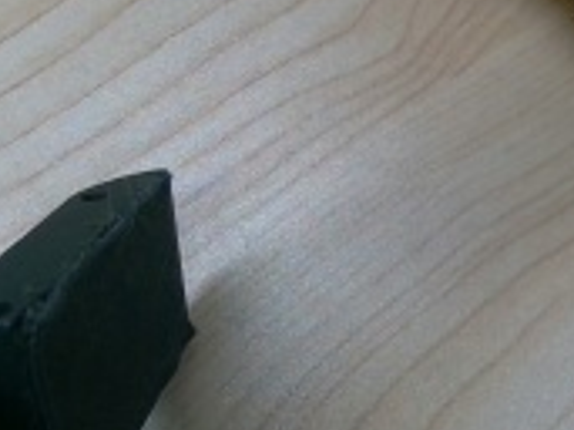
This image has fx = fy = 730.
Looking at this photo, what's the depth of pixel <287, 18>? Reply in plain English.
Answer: Estimated at 0.143 meters.
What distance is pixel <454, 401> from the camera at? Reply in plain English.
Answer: Pixel <454, 401> sits about 0.112 meters away.
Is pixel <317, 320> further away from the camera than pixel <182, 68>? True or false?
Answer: false
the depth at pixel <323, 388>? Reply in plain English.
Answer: The depth is 0.116 meters.
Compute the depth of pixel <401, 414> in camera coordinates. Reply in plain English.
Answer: 0.112 meters, roughly.
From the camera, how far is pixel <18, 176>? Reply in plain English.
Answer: 0.135 meters from the camera.
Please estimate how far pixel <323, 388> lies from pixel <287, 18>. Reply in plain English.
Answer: Roughly 0.071 meters.
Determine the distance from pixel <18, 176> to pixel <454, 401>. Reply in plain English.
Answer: ~0.084 meters
